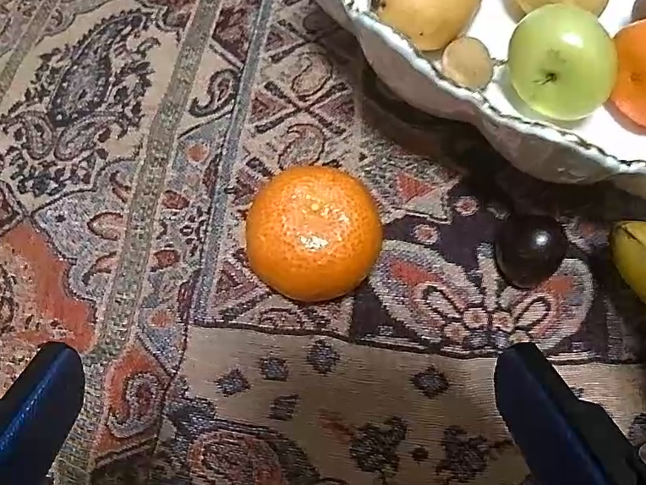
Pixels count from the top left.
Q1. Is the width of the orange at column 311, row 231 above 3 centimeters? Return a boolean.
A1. True

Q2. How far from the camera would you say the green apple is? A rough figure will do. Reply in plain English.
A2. The camera is 17 centimeters from the green apple.

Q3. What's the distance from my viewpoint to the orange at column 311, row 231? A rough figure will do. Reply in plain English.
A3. Maybe 16 centimeters.

